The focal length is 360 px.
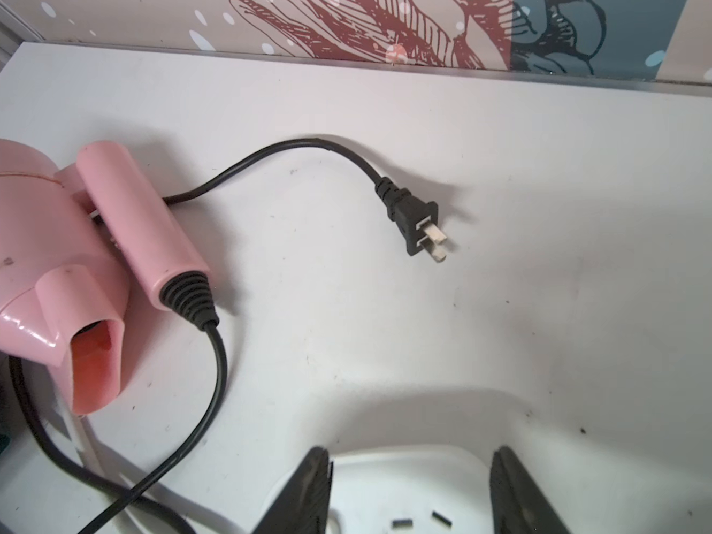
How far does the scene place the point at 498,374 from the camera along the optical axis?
15.8 cm

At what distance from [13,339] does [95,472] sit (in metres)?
0.077

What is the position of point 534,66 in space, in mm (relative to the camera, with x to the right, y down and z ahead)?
(119, -124, 222)

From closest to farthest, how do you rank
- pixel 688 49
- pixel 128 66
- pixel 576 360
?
pixel 576 360 → pixel 688 49 → pixel 128 66

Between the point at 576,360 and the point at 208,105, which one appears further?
the point at 208,105

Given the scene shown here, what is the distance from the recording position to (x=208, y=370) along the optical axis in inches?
8.47

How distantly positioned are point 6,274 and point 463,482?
0.744 ft

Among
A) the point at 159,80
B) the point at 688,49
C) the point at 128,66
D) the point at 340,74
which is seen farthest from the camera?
the point at 128,66

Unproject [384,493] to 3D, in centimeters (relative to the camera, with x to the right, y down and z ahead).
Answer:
(1.1, 7.7, 13.3)

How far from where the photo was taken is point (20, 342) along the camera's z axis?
0.663ft

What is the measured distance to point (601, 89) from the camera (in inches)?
7.17

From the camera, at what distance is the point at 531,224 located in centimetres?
17.3

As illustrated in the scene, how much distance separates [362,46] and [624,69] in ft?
0.594

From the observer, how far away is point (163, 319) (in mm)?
239

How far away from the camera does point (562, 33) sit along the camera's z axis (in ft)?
0.650

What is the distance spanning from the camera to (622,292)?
0.148 m

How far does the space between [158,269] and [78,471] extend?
0.106 m

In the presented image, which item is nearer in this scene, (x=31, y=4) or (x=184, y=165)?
(x=184, y=165)

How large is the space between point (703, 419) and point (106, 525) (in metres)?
0.282

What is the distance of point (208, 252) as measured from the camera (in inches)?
9.61

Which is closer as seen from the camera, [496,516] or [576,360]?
[496,516]

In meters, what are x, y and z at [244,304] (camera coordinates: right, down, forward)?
(-0.062, 0.020, 0.221)

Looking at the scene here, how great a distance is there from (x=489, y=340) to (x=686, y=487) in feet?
0.289
